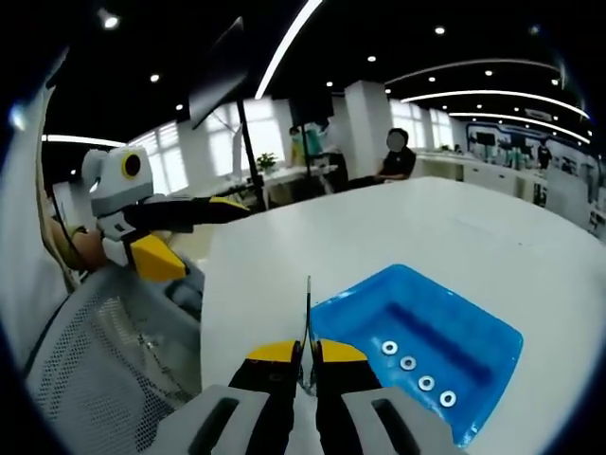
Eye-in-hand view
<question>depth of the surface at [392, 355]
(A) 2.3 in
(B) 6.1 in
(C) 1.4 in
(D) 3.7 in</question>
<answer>B</answer>
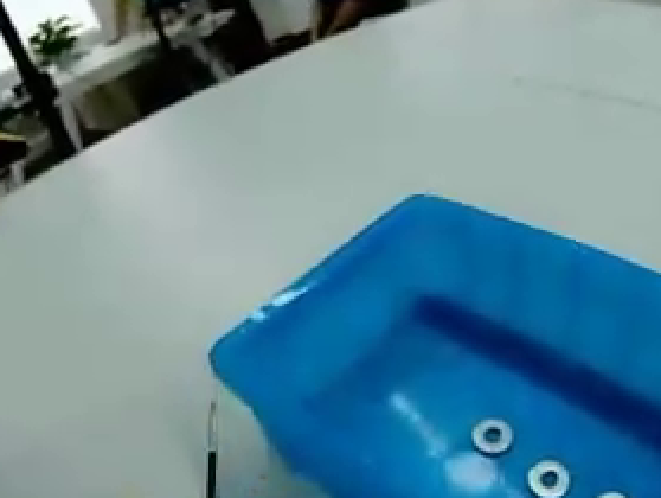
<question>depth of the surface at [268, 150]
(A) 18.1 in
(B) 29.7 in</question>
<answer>A</answer>
